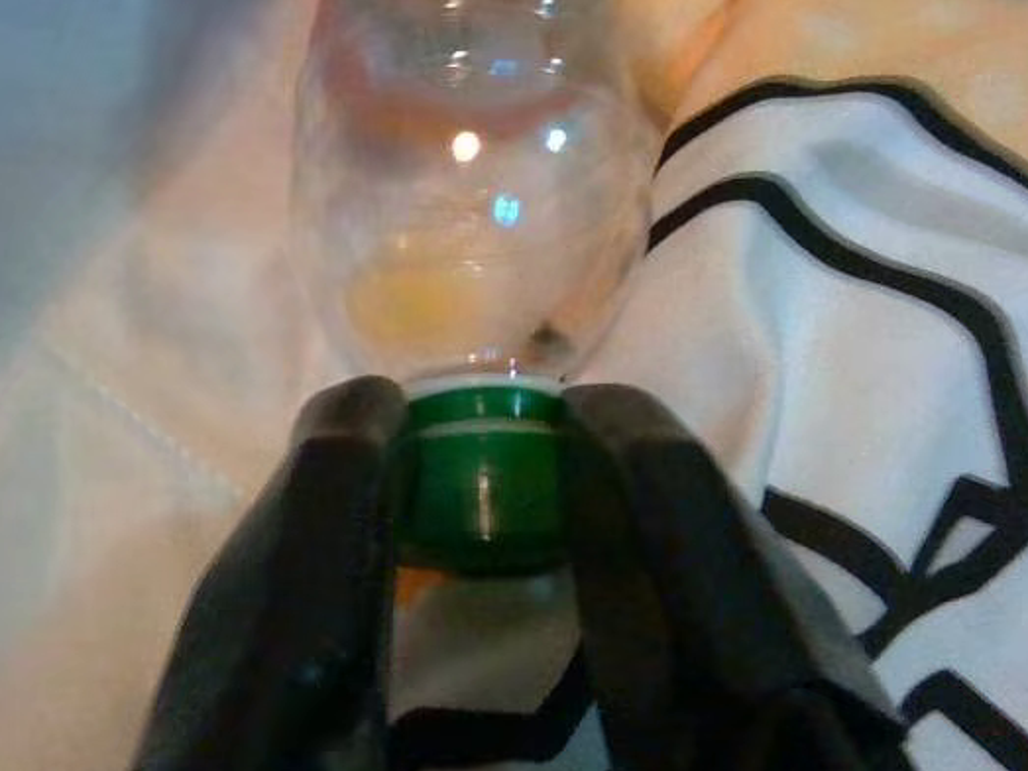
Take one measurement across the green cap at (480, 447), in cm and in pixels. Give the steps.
Actual size ≈ 2.5 cm
Endpoints: (480, 378), (480, 573)
Size in pixels = 573 - 378 = 195 px
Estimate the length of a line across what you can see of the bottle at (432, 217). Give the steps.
Actual size ≈ 5.7 cm
Endpoints: (294, 211), (645, 228)
Size in pixels = √((645 - 294)² + (228 - 211)²) = 351 px
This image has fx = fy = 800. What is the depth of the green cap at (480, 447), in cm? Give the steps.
Depth = focal length · actual size / size in pixels = 800 · 2.5 / 195 = 10.3 cm
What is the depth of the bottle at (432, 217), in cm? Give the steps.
Depth = focal length · actual size / size in pixels = 800 · 5.7 / 351 = 13.0 cm
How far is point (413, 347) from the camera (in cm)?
11.9
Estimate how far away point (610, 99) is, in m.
0.130
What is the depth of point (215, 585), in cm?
6.7
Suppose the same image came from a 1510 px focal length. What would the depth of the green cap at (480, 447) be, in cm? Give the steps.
Depth = focal length · actual size / size in pixels = 1510 · 2.5 / 195 = 19.4 cm
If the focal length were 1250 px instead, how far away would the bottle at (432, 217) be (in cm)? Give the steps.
Depth = focal length · actual size / size in pixels = 1250 · 5.7 / 351 = 20.3 cm
